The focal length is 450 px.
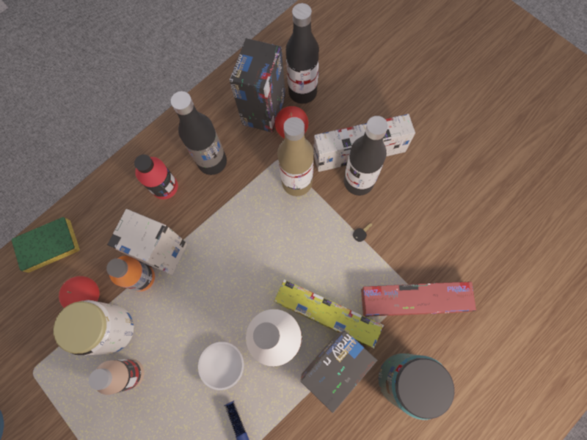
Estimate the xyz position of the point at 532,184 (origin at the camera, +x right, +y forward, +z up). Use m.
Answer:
(0.461, 0.860, 0.069)

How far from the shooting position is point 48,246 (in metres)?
0.826

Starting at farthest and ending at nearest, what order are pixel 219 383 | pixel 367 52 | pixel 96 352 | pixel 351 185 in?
pixel 367 52 > pixel 351 185 > pixel 219 383 > pixel 96 352

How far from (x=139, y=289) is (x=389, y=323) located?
454 millimetres

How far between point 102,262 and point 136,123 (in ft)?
2.960

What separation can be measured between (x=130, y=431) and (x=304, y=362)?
318 millimetres

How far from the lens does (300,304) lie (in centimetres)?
77.2

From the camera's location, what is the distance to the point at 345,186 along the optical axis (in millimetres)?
861

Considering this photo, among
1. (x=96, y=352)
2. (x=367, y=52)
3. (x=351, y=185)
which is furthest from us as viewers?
(x=367, y=52)

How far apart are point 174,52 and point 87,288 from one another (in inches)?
46.59

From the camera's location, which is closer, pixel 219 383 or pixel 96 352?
pixel 96 352

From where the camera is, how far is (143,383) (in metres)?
0.779

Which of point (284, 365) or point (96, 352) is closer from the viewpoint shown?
point (96, 352)

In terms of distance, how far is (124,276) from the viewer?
2.400 ft

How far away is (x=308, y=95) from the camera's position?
2.931 feet

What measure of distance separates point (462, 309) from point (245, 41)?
59.6cm

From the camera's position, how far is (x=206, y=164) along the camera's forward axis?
0.831 meters

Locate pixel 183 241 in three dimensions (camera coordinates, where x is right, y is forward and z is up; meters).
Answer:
(-0.202, 0.821, -0.040)

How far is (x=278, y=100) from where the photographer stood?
869 mm

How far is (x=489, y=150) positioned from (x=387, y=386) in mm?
502

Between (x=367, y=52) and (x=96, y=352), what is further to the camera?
(x=367, y=52)

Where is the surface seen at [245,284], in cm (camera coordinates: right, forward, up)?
(-8.9, 82.2, -11.9)

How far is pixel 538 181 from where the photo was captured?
2.825 ft
